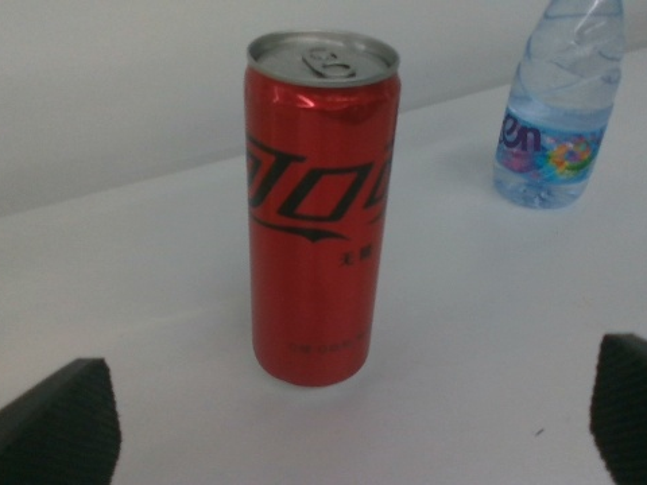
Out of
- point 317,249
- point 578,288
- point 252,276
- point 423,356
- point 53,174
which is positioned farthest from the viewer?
point 53,174

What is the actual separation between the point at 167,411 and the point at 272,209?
0.363 ft

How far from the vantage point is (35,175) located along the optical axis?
0.458m

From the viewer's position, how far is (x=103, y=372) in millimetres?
112

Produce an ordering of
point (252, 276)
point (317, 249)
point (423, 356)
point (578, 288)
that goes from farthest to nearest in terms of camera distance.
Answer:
point (578, 288), point (423, 356), point (252, 276), point (317, 249)

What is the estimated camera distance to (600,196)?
1.414 feet

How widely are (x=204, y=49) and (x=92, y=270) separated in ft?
0.717

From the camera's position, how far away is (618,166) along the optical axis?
468 mm

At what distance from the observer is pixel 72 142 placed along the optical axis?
0.463 m

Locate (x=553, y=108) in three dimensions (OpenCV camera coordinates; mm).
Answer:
(141, -82, 374)

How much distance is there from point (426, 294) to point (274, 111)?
173 mm

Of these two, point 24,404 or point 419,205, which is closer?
point 24,404

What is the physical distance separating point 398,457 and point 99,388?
0.563 feet

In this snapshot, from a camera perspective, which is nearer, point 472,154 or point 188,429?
point 188,429

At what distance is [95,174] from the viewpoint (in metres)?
0.485

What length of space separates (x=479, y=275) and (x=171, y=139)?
285 millimetres

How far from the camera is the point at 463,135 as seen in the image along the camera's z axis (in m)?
0.508

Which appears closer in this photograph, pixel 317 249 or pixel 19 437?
pixel 19 437

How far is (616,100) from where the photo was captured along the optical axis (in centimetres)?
57.5

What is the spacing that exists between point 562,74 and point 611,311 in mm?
144

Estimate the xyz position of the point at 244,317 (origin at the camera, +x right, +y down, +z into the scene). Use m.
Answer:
(-0.041, 0.039, 0.320)

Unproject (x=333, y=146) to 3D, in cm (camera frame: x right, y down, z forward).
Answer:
(0.3, -3.2, 20.1)

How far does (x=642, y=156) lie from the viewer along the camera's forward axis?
482 millimetres
